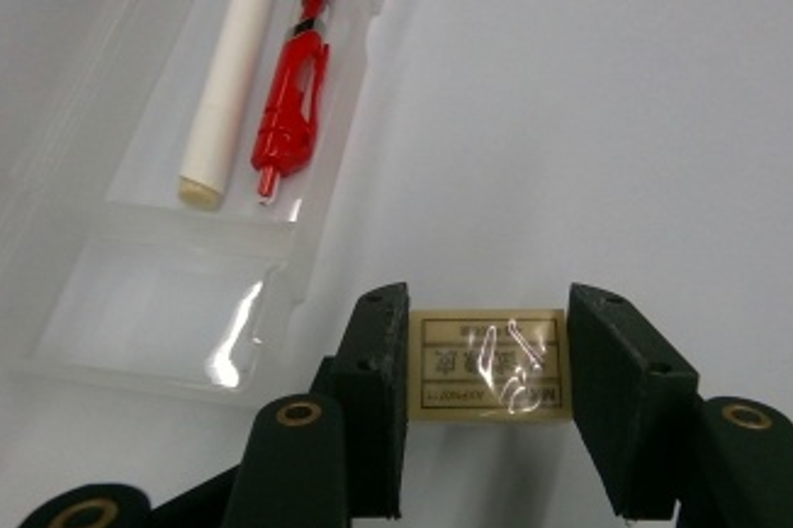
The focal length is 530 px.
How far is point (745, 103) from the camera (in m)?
0.162
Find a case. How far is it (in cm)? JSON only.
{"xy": [156, 244], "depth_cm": 15.1}
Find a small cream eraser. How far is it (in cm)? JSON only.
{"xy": [487, 366], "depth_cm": 9.7}
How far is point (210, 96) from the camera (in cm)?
15.7
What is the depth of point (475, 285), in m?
0.142
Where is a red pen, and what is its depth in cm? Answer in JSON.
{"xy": [290, 103], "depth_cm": 15.6}
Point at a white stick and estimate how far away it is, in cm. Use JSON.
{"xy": [227, 100], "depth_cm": 15.7}
